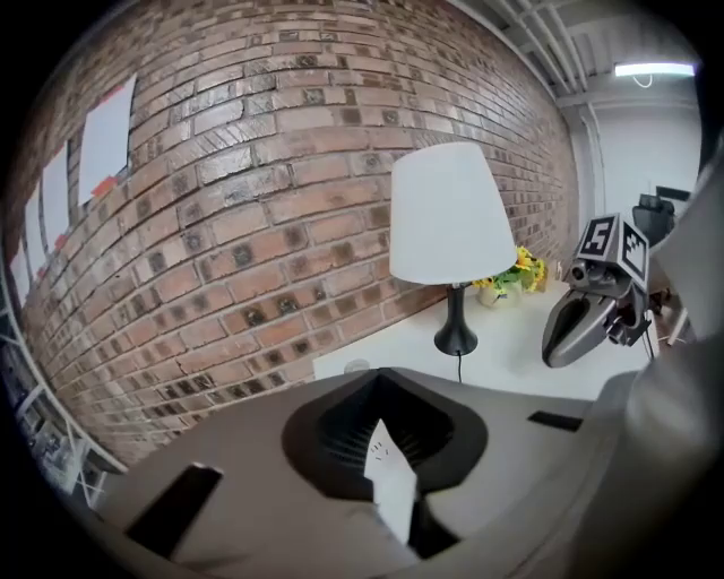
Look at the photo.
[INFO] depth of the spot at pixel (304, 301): 35.1 centimeters
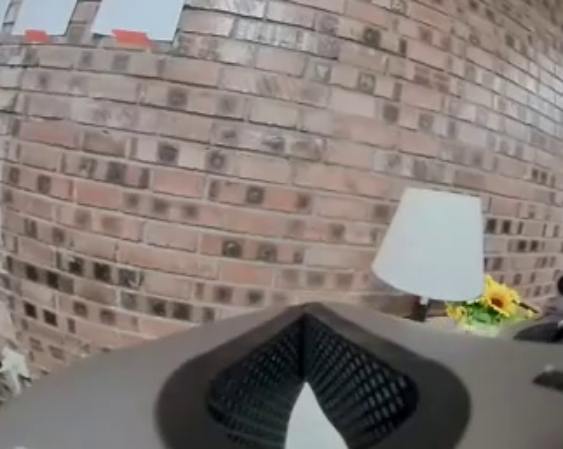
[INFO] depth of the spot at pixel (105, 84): 46.3 centimeters
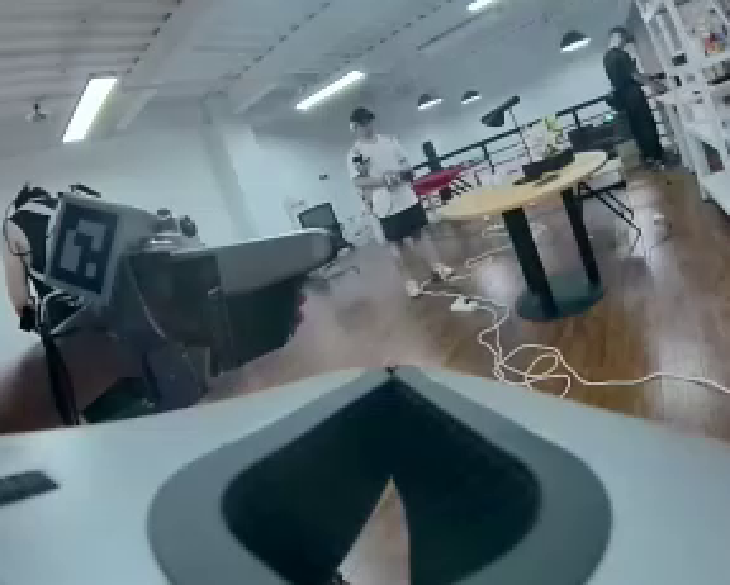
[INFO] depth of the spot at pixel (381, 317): 286.0 centimeters
